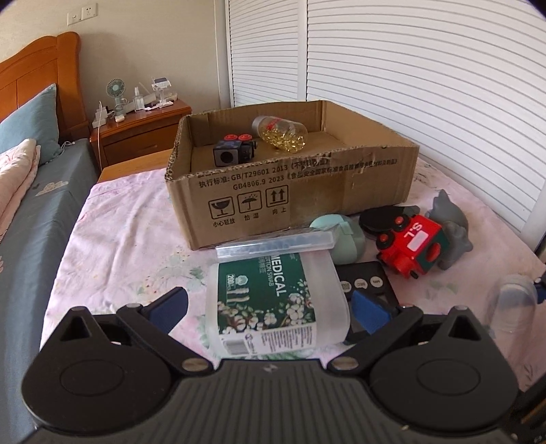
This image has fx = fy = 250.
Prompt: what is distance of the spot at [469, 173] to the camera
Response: The z-distance from the camera to the spot at [469, 173] is 15.5in.

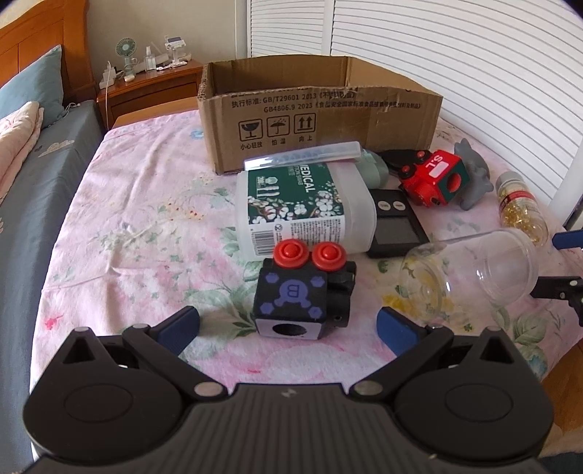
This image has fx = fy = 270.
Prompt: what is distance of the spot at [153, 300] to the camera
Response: The z-distance from the camera to the spot at [153, 300] is 6.1in.

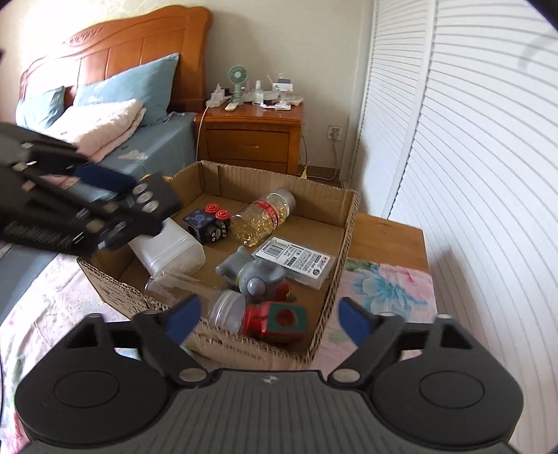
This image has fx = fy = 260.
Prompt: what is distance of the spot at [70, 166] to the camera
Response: The z-distance from the camera to the spot at [70, 166] is 5.9in.

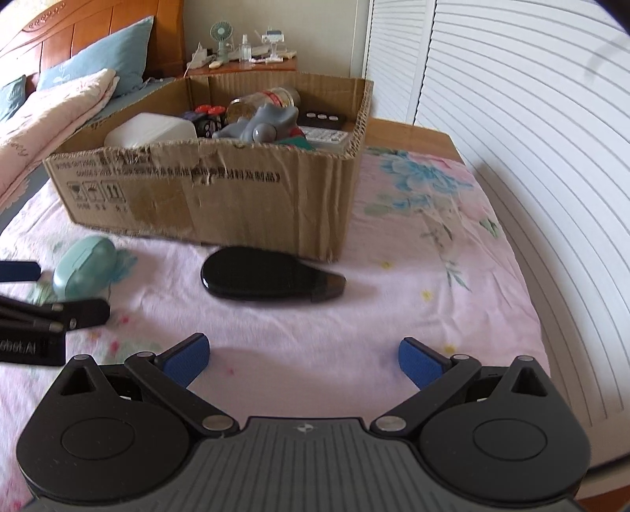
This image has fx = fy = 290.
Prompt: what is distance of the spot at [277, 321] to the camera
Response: The z-distance from the camera to the spot at [277, 321] is 6.3in.

